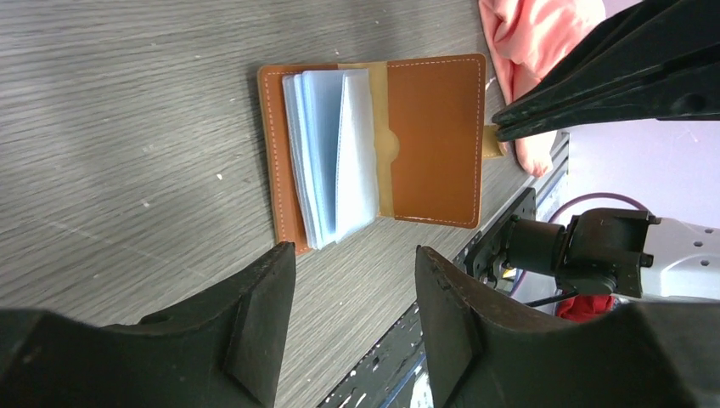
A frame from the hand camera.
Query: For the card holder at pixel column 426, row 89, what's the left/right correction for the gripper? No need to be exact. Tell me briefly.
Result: 4 centimetres to the right, more or less.
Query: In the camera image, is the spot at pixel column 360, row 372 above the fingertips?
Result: No.
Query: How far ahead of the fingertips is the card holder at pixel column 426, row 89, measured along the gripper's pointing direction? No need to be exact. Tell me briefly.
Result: About 10 centimetres.
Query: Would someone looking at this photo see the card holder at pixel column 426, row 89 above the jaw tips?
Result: Yes.
